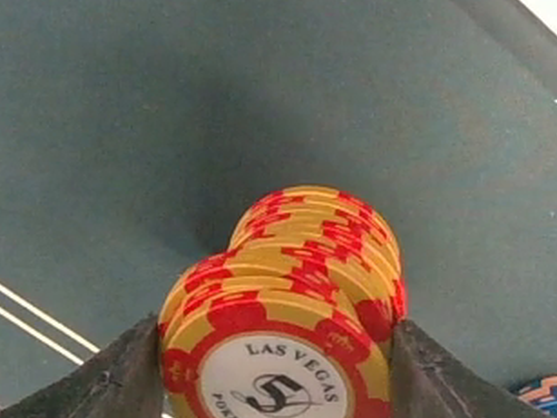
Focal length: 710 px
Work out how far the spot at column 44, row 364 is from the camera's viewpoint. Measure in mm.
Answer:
199 millimetres.
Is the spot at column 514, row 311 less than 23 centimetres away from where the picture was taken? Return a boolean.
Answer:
True
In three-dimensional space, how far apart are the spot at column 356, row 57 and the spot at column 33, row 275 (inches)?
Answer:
4.0 inches.
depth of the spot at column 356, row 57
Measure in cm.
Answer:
14.3 centimetres.
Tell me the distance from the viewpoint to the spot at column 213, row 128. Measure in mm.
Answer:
155 millimetres.
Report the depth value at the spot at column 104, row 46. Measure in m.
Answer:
0.151 metres.
